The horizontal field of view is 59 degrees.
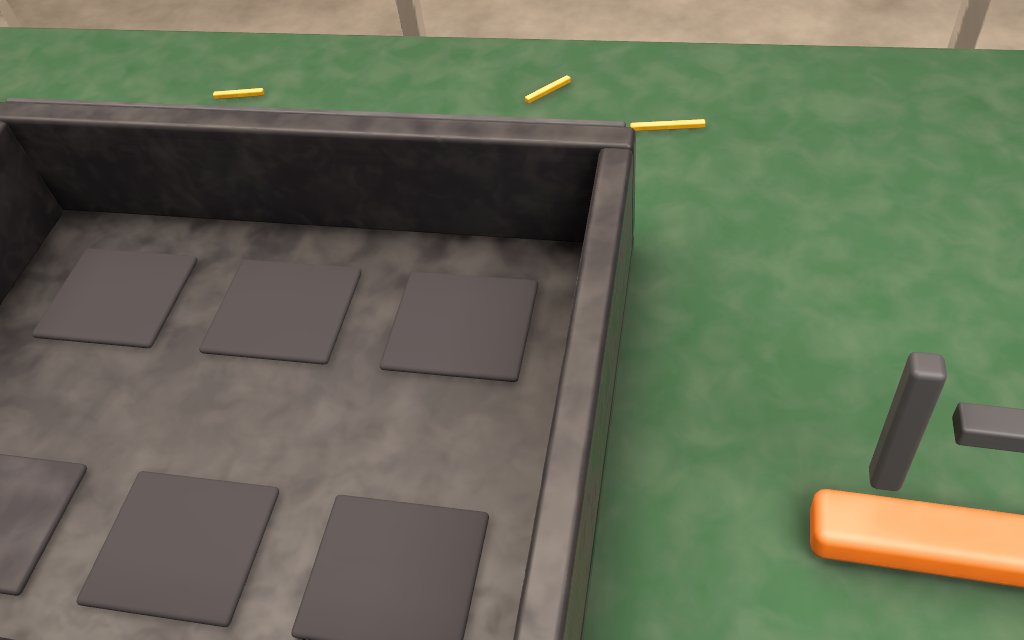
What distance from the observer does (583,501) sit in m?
0.598

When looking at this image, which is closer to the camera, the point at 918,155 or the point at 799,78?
the point at 918,155

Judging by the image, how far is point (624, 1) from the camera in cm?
253.1

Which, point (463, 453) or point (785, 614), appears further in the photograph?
point (463, 453)

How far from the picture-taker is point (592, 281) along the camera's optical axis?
28.02 inches

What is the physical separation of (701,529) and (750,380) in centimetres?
15.8

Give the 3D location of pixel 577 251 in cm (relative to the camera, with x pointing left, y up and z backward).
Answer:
(-6.5, 6.8, -91.2)

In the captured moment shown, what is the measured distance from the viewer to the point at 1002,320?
33.39 inches

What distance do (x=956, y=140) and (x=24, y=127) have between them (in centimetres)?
98.8

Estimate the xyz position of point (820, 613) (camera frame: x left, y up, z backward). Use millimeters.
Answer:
(-233, -222, -692)

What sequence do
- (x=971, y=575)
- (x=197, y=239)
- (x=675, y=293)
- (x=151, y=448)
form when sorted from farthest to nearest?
1. (x=197, y=239)
2. (x=675, y=293)
3. (x=151, y=448)
4. (x=971, y=575)

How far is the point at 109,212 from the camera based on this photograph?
101.1cm

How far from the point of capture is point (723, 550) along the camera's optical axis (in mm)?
731

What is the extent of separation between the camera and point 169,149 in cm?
91.5

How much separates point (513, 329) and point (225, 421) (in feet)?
0.893

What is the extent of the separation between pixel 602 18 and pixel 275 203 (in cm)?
176.0

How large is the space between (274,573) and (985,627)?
539mm

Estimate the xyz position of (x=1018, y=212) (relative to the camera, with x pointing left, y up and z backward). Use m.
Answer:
(-0.516, 0.110, -0.931)

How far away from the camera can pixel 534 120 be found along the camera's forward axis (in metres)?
0.844

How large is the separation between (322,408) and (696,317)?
36.3 centimetres

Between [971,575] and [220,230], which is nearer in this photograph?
[971,575]

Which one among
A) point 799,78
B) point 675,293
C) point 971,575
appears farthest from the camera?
point 799,78

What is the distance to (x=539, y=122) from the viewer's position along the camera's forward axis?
33.19 inches
